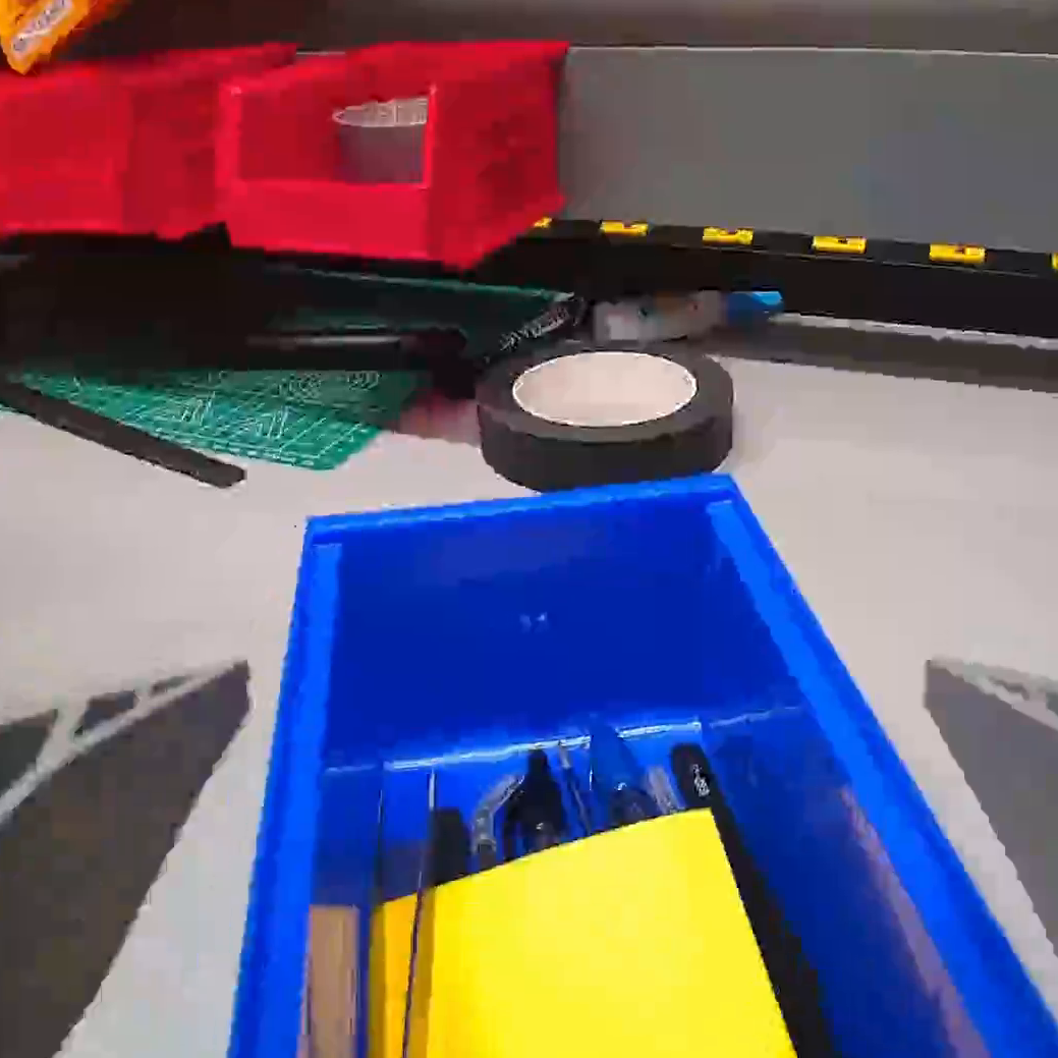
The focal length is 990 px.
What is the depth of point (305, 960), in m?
0.128
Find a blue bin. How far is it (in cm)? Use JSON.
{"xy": [456, 636], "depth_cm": 24.6}
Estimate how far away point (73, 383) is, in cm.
51.7
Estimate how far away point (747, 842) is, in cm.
21.8
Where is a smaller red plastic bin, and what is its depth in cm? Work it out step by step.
Location: (492, 96)
Edge pixels: (217, 154), (557, 154)
Size in the image = 557 − 217 = 340 px
True size ≈ 15.1 cm
Distance = focal length × true size / size in the image = 990 × 15.1 / 340 = 44.0 cm
